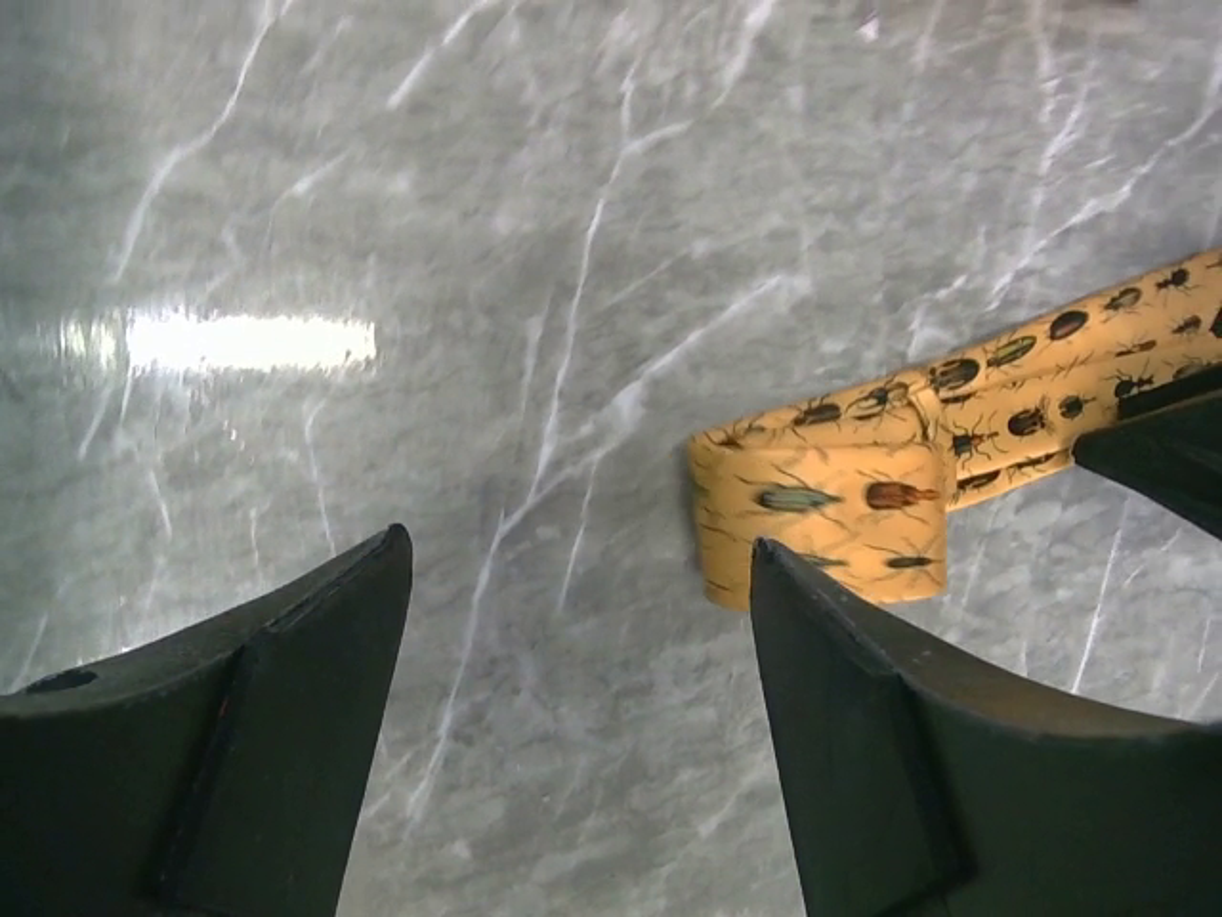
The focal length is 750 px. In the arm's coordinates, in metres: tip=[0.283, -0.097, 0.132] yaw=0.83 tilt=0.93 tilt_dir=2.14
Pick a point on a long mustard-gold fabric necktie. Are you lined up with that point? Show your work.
Long mustard-gold fabric necktie: at (850, 476)
Where the gripper would land if lowered straight down: (482, 512)
Error right in the image: about 0.124 m
Error up in the image: about 0.014 m
Image right, in the arm's axes = (cos(yaw), sin(yaw)) = (cos(0.83), sin(0.83)) = (0.675, 0.738)
Image up, in the arm's axes = (-sin(yaw), cos(yaw)) = (-0.738, 0.675)
Move = error right * image right + error up * image up = 0.124 * (0.675, 0.738) + 0.014 * (-0.738, 0.675) = (0.073, 0.101) m
Target = tip + move = (0.283, -0.097) + (0.073, 0.101) = (0.356, 0.004) m
Distance to move = sqrt(0.073^2 + 0.101^2) = 0.125 m
Lined up (within 0.02 m)? 0.125 >= 0.02, so no
